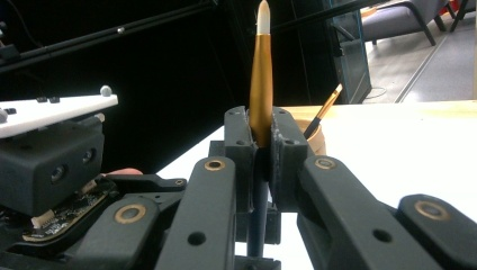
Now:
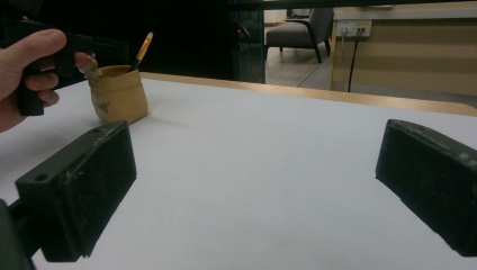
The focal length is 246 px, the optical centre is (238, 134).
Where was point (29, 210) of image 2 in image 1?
on the gripper
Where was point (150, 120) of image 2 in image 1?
hidden
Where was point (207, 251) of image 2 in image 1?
out of view
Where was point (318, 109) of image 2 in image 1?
out of view
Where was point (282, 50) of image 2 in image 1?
[377, 42]
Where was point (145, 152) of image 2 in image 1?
hidden
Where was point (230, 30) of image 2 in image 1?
[329, 37]
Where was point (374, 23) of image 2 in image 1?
out of view
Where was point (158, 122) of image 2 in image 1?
hidden
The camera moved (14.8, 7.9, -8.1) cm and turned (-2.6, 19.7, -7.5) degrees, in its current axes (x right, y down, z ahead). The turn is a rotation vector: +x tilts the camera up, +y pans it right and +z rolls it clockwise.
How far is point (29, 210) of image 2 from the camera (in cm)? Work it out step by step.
In image 1: it moves with the camera, so can't triangulate
Estimated depth ~ 5.8 cm
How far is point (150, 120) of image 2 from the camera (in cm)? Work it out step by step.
In image 1: hidden, so can't triangulate
Estimated depth ~ 39.0 cm
